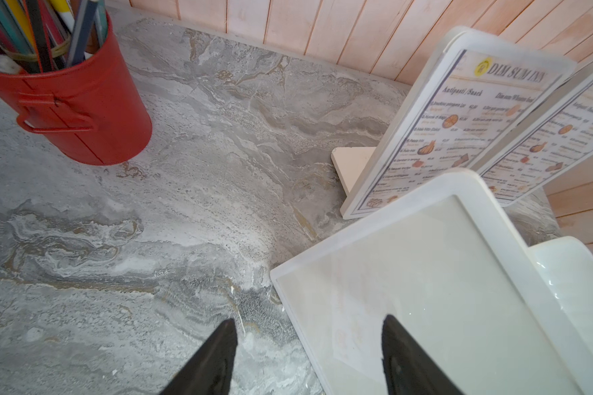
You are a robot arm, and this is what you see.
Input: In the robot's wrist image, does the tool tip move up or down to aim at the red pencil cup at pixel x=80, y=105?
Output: Should be up.
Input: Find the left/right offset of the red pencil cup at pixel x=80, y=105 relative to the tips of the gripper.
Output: About 17.9 cm to the left, I think.
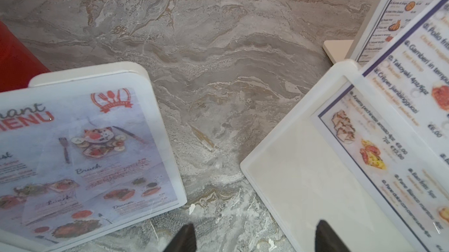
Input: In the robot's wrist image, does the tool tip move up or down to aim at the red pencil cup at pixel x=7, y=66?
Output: Should be up.
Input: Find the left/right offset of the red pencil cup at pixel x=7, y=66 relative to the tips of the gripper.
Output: About 26.3 cm to the left, I think.
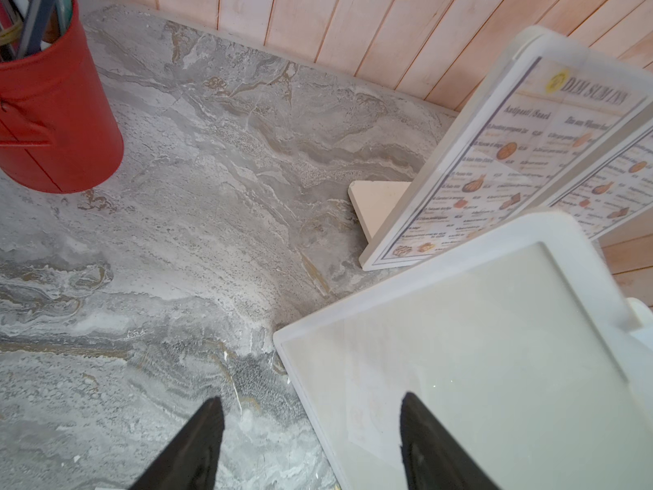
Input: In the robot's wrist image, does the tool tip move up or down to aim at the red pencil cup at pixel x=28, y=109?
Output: Should be up.
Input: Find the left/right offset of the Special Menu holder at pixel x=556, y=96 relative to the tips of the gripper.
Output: About 16.0 cm to the right, I think.
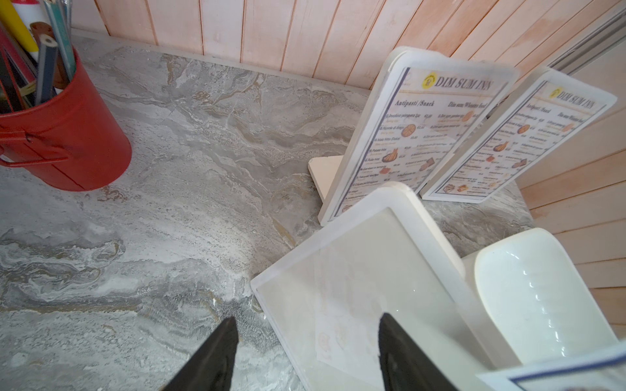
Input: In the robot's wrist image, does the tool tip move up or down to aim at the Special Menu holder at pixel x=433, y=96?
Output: Should be up.
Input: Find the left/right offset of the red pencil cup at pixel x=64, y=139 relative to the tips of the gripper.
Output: About 20.8 cm to the left, I think.
